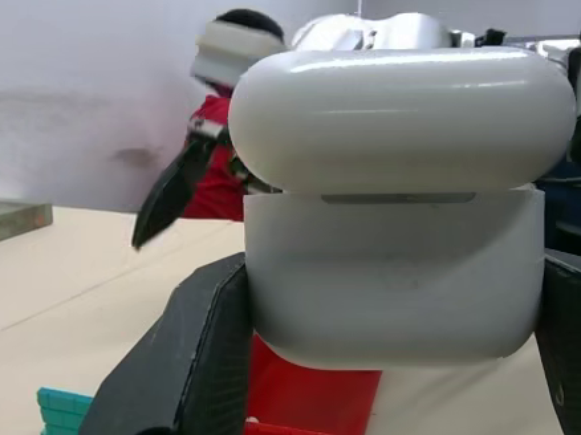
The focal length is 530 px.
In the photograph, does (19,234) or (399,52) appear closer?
(399,52)

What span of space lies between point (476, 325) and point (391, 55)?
0.143 ft

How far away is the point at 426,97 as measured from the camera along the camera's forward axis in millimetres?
71

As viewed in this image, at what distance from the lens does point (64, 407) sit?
0.839 ft

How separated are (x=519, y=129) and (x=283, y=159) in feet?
0.110

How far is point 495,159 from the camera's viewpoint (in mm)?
72

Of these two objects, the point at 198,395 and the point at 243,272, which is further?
the point at 243,272

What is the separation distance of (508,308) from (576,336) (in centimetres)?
1.0

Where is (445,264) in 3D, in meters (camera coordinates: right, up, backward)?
(0.025, -0.008, -0.081)

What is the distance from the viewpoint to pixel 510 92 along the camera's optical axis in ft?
0.228

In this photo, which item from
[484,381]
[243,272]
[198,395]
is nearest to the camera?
[198,395]

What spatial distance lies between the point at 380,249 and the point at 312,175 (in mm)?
17

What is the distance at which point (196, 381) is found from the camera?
0.206ft

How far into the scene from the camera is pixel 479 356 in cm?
8.2

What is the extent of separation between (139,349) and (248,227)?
0.031 metres

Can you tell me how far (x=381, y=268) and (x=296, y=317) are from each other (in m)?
0.016

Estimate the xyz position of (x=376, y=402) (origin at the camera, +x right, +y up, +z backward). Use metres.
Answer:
(0.052, -0.113, -0.311)

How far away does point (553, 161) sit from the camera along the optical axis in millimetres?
74

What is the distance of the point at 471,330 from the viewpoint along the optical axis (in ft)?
0.263

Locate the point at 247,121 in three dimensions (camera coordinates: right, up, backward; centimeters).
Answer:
(-0.6, 1.4, -7.7)

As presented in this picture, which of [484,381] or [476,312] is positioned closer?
[476,312]

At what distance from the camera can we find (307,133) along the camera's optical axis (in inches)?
2.90

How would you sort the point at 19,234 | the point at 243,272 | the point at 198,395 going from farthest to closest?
the point at 19,234 > the point at 243,272 > the point at 198,395
